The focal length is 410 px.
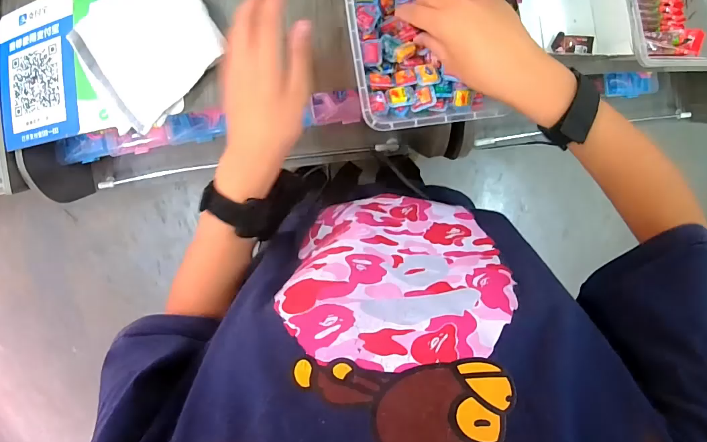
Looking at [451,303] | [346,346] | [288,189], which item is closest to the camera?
[346,346]

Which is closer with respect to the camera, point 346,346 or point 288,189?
point 346,346

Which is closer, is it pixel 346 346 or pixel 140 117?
pixel 346 346

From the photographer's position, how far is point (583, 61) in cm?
42.6

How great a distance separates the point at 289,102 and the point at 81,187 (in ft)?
1.780

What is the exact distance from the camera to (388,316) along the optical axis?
24.4 cm

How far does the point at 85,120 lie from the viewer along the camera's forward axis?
421mm

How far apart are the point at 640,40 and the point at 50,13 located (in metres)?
0.716

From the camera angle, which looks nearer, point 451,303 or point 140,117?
point 451,303

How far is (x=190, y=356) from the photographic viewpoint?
0.255m

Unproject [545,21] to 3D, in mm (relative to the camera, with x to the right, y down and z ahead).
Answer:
(230, -228, 406)

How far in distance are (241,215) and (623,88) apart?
60.5 cm

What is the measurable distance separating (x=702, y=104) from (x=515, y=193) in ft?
2.718

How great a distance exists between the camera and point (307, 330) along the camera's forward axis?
231mm

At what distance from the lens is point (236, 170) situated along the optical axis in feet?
1.067

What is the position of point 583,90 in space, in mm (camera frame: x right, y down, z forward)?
(180, -96, 272)

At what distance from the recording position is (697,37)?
355mm

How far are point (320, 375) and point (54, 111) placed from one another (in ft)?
1.556

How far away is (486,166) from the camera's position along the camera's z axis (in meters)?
1.347

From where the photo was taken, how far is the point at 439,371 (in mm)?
204

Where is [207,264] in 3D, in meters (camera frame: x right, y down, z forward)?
(-0.122, 0.038, 0.331)

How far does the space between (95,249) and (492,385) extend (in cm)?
159.4

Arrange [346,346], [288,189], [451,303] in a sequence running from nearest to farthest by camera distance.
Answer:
[346,346] < [451,303] < [288,189]
